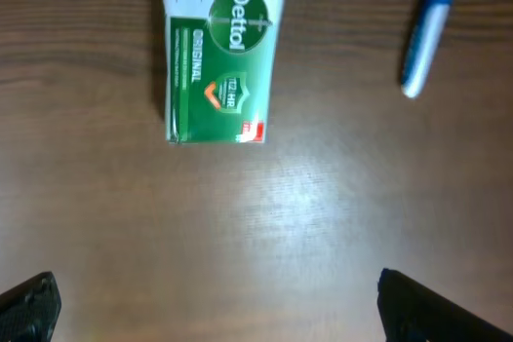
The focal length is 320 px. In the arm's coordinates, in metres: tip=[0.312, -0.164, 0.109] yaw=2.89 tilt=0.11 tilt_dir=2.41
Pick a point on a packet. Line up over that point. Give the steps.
Packet: pixel (220, 30)
Going straight down, the gripper lands at: (193, 140)
Error right in the image ≈ 0.013 m
Error up in the image ≈ 0.066 m
Image right, in the arm's axes = (cos(yaw), sin(yaw)) = (cos(2.89), sin(2.89)) = (-0.969, 0.249)
Image up, in the arm's axes = (-sin(yaw), cos(yaw)) = (-0.249, -0.969)
Move = error right × image right + error up × image up = 0.013 × (-0.969, 0.249) + 0.066 × (-0.249, -0.969) = (-0.029, -0.061) m
Goal = tip + move = (0.312, -0.164) + (-0.029, -0.061) = (0.283, -0.225) m
Length of the move = √((-0.029)² + (-0.061)²) = 0.068 m
Lined up before the move (within 0.02 m)? 0.068 ≥ 0.02, so no
